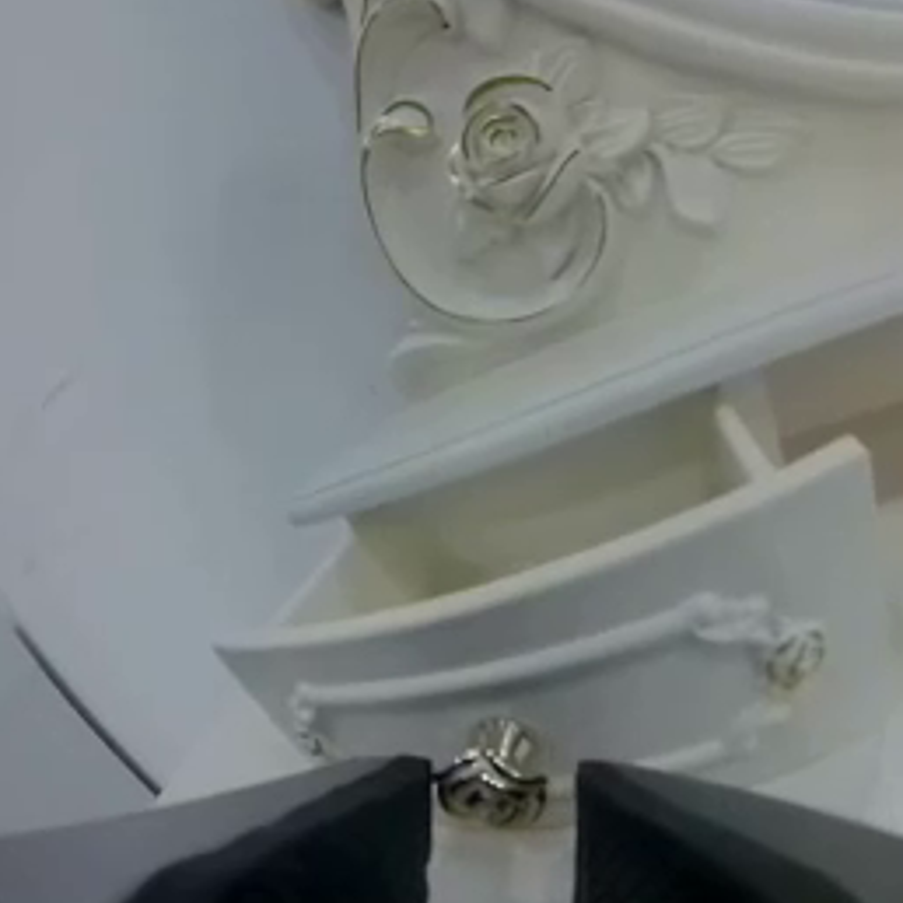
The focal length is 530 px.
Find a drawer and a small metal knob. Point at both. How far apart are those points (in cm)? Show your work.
Drawer: at (708, 638), depth ≈ 8.2 cm
Small metal knob: at (498, 750), depth ≈ 9.7 cm
Gap in the image plane ≈ 4.3 cm
Depth gap = 9.7 − 8.2 = 1.5 cm
Total distance = √(gap in the image plane² + depth gap²) = √(4.3² + 1.5²) = 4.6 cm
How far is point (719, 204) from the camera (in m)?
0.222
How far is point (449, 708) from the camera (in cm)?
10.3
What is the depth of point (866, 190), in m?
0.199
